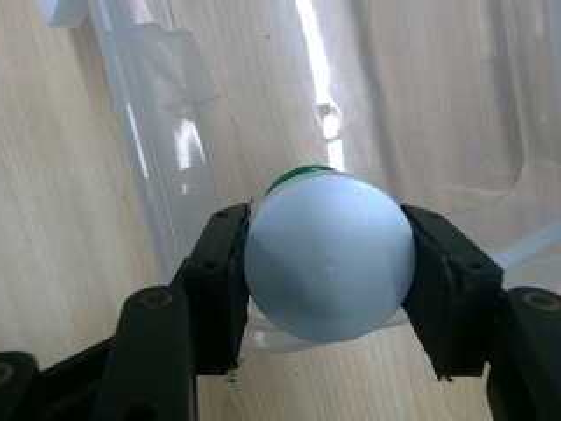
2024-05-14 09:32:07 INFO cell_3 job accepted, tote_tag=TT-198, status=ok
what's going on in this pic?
A black gripper is holding a round container with a pale lid and some green on its side, over a clear plastic box on a light wood-look surface.
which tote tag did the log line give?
TT-198
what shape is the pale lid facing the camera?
It's round.
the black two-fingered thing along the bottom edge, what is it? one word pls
Gripper
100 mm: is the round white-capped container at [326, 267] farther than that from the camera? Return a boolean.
false
